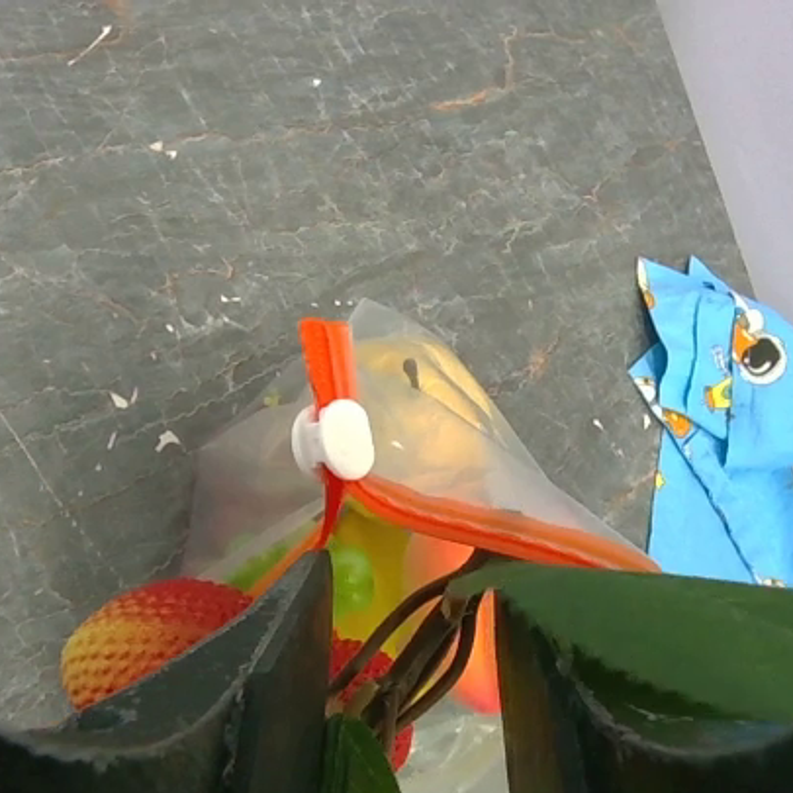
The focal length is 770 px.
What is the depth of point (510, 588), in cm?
12.4
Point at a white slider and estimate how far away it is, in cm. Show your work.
Position in the image: (329, 439)
Endpoints: (325, 406), (339, 476)
Apparent span = √((339 - 325)² + (476 - 406)²) = 71 px
Actual span ≈ 1.3 cm
Distance from the camera = focal length × actual span / apparent span = 770 × 1.3 / 71 = 14.1 cm
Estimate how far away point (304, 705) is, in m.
0.11
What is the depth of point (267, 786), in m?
0.08
